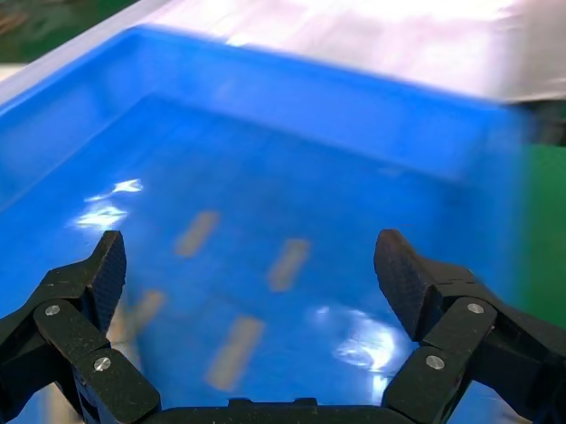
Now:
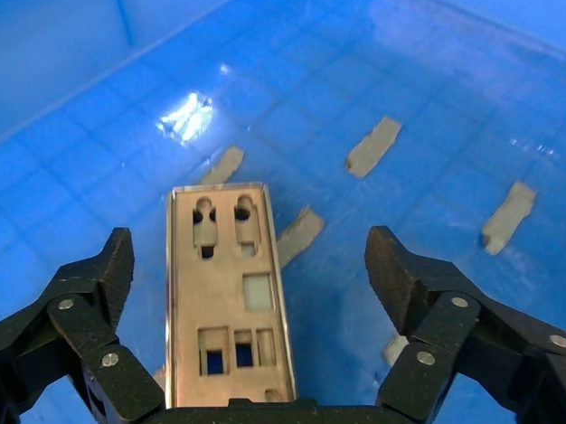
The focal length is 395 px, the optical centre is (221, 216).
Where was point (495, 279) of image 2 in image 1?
[296, 298]
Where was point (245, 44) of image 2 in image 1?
[117, 160]
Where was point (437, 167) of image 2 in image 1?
[256, 228]
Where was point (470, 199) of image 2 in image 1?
[279, 246]
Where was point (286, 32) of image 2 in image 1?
[147, 147]
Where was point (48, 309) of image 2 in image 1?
on the gripper
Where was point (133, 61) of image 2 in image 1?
[30, 186]
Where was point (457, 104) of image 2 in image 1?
[269, 181]
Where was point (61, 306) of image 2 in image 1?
on the gripper
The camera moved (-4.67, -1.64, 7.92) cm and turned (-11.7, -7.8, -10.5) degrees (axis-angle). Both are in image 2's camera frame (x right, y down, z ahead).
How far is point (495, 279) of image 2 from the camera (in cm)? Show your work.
Same point in image 1: (296, 298)
Lens distortion: small
With the camera's turn undone = (296, 298) rotated by (11.7, 7.8, 10.5) degrees = (342, 235)
Shift in x = 342 - 495 = -153 px
Pixels from centre = 342 - 221 = 121 px
Depth = (focal length * move right - pixels from centre * move ahead) / shift = (395 * (-4.67) - 121 * 7.92) / (-153) = (-1844.65 - 958.32) / (-153) = -2802.97 / (-153) = 18.3 cm
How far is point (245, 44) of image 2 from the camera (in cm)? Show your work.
Same point in image 1: (117, 160)
Lens distortion: small
With the camera's turn undone = (117, 160) rotated by (11.7, 7.8, 10.5) degrees = (188, 63)
Shift in x = 188 - 245 = -57 px
Pixels from centre = 188 - 221 = -33 px
Depth = (focal length * move right - pixels from centre * move ahead) / shift = (395 * (-4.67) - (-33) * 7.92) / (-57) = (-1844.65 - (-261.36)) / (-57) = -1583.29 / (-57) = 27.8 cm
